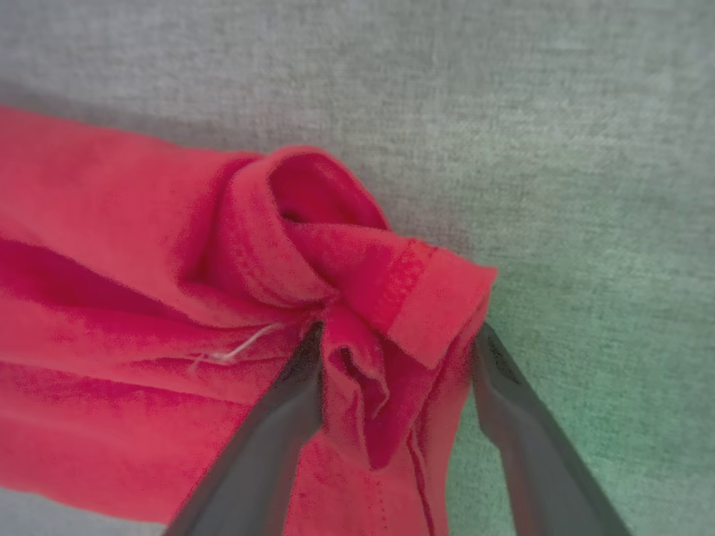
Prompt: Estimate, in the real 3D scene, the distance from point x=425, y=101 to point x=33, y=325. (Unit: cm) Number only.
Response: 11.6

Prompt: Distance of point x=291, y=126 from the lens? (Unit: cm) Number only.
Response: 8.4

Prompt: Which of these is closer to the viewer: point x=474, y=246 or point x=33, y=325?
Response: point x=474, y=246

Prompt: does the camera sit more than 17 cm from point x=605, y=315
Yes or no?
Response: No

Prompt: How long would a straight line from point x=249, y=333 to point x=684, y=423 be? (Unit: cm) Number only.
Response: 10.5

